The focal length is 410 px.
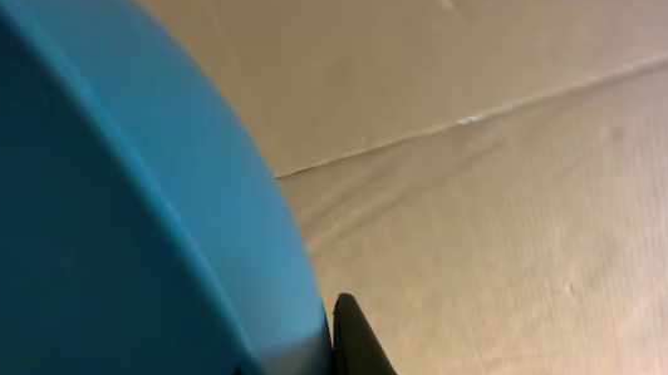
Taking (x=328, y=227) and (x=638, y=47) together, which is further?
(x=328, y=227)

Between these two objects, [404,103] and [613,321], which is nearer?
[404,103]

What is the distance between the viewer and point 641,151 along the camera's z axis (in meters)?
0.360

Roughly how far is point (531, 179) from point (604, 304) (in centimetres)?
16.3

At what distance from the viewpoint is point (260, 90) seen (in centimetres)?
39.3

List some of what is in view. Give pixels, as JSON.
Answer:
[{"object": "dark-blue plate", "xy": [72, 208]}]

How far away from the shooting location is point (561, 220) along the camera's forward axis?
0.398 m

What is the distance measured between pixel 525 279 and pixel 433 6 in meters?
0.287

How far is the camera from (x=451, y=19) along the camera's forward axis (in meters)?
0.341

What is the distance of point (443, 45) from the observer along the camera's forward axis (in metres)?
0.350

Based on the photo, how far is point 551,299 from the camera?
436 millimetres

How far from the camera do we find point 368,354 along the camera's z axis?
0.070m

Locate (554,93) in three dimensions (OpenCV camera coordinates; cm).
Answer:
(18.8, -8.1, 35.2)

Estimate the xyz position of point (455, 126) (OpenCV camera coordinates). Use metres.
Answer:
(0.111, -0.057, 0.377)

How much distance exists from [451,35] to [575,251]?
0.245m

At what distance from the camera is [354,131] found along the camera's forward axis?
1.294ft

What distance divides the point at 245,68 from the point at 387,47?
13.5cm

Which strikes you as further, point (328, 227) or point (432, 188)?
point (328, 227)
